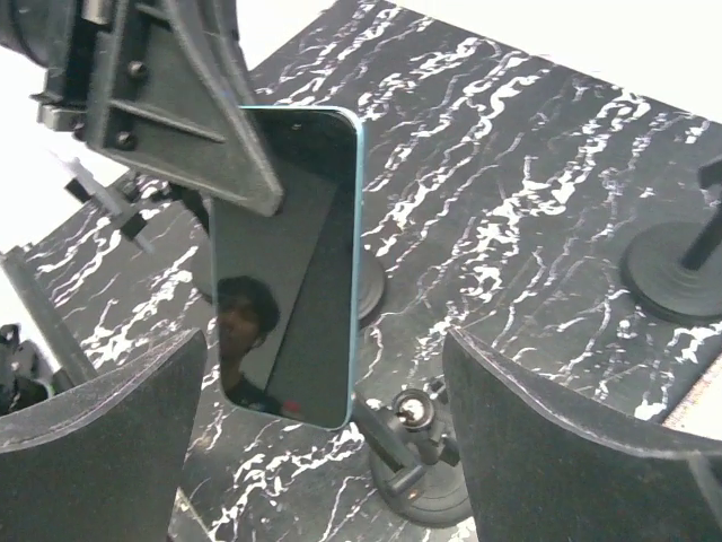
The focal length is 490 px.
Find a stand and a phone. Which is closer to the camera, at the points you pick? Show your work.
Stand: pixel (688, 271), depth ≈ 45.0 cm
Phone: pixel (283, 254), depth ≈ 19.8 cm
Comparison: 19.8 < 45.0
Closer: phone
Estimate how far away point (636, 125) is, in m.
0.554
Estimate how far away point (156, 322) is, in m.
0.573
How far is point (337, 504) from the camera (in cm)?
43.6
